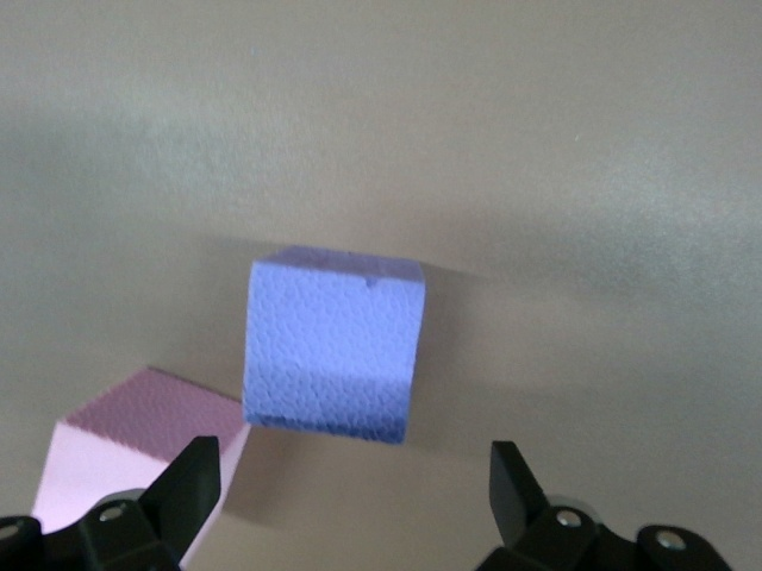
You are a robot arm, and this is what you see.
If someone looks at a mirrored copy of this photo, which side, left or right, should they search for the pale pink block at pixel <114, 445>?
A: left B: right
B
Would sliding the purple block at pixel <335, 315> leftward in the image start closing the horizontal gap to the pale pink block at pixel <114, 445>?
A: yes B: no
A
